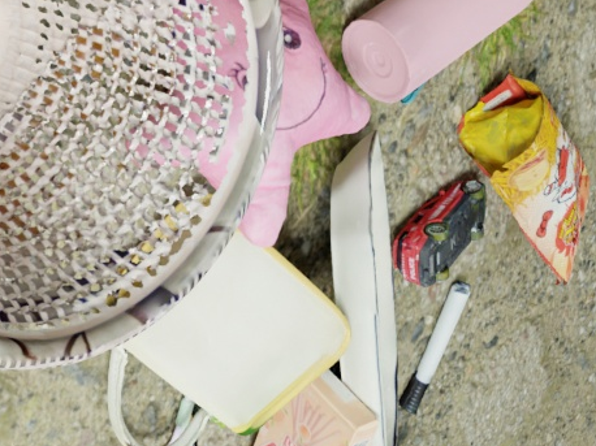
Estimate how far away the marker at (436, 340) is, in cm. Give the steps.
Edge pixels: (464, 281), (405, 411)
Physical span across the line of sight ~ 13.1 cm
Span in pixels = sqrt((464 - 405)**2 + (411 - 281)**2) = 143 px
Focal length ~ 1190 px
Distance = focal length * physical span / span in pixels = 1190 * 13.1 / 143 = 109.0 cm
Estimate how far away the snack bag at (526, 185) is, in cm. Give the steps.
Edge pixels: (460, 118), (571, 276)
Physical span across the line of sight ~ 17.0 cm
Span in pixels = sqrt((571 - 460)**2 + (276 - 118)**2) = 193 px
Distance = focal length * physical span / span in pixels = 1190 * 17.0 / 193 = 104.8 cm
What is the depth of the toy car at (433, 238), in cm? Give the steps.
Edge pixels: (480, 181), (403, 277)
Physical span across the line of sight ~ 10.4 cm
Span in pixels = sqrt((480 - 403)**2 + (277 - 181)**2) = 123 px
Distance = focal length * physical span / span in pixels = 1190 * 10.4 / 123 = 100.6 cm
